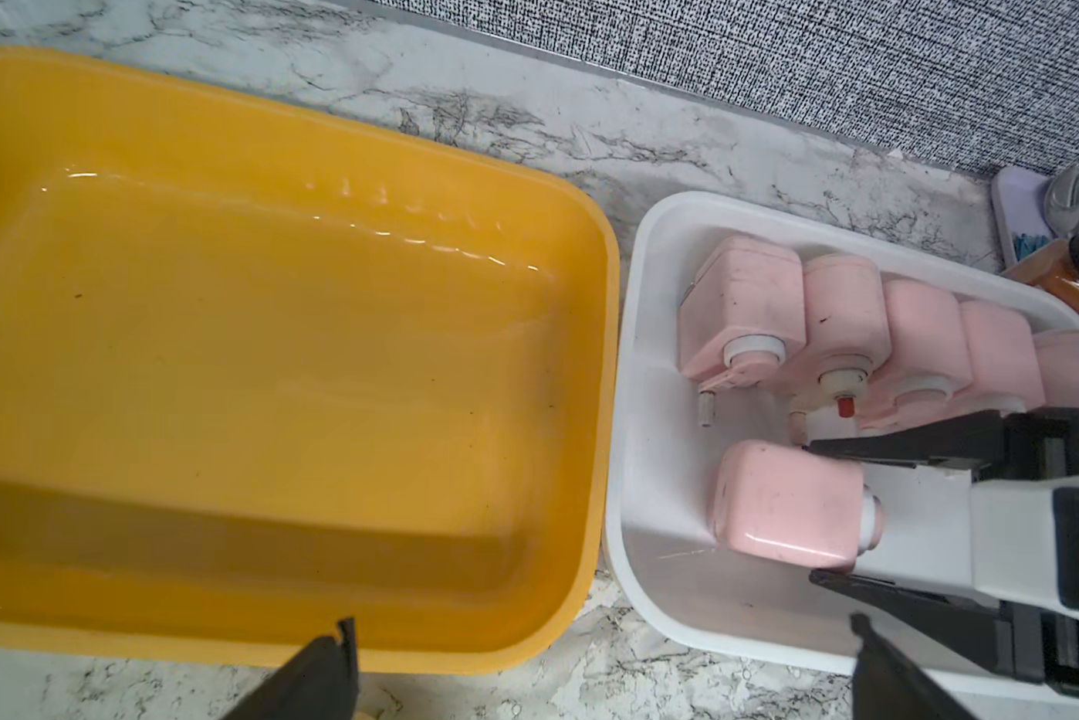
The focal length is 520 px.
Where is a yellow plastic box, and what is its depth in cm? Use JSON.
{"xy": [225, 350], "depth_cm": 29.1}
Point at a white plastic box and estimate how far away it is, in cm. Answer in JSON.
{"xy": [735, 604], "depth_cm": 30.7}
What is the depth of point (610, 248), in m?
0.294
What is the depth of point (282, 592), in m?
0.258
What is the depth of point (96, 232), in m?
0.296
